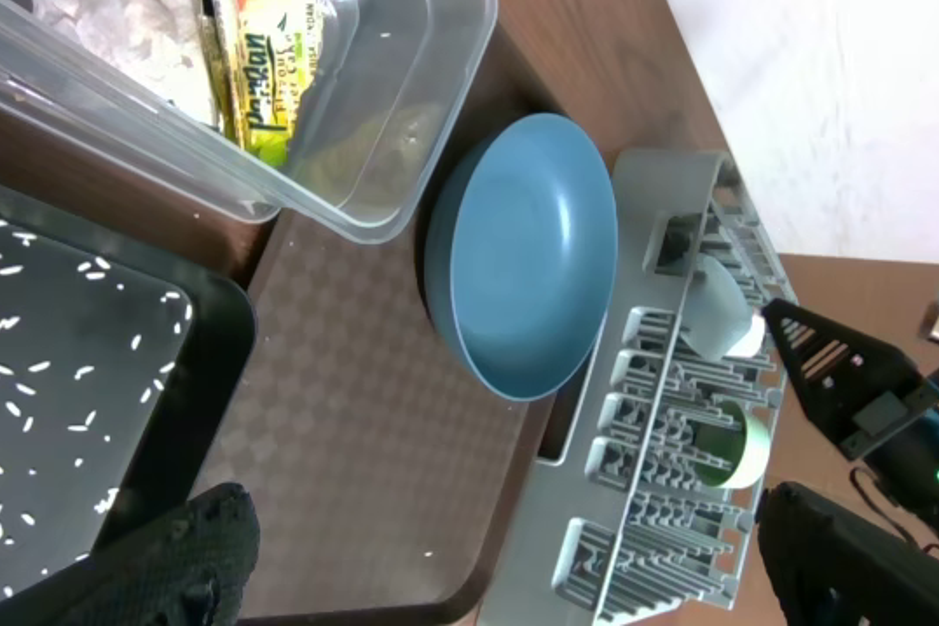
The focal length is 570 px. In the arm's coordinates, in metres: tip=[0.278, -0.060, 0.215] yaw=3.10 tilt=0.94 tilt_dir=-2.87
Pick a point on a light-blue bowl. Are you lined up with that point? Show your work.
Light-blue bowl: at (522, 234)
Spot straight below the gripper: (69, 324)
Error right in the image ≈ 0.298 m
Error up in the image ≈ 0.020 m
Image right, in the arm's axes = (cos(yaw), sin(yaw)) = (cos(3.10), sin(3.10)) = (-0.999, 0.042)
Image up, in the arm's axes = (-sin(yaw), cos(yaw)) = (-0.042, -0.999)
Move = error right * image right + error up * image up = 0.298 * (-0.999, 0.042) + 0.020 * (-0.042, -0.999) = (-0.299, -0.007) m
Goal = tip + move = (0.278, -0.060) + (-0.299, -0.007) = (-0.021, -0.067) m
Length of the move = sqrt((-0.299)^2 + (-0.007)^2) = 0.299 m
Lined up (within 0.02 m)? 0.299 >= 0.02, so no
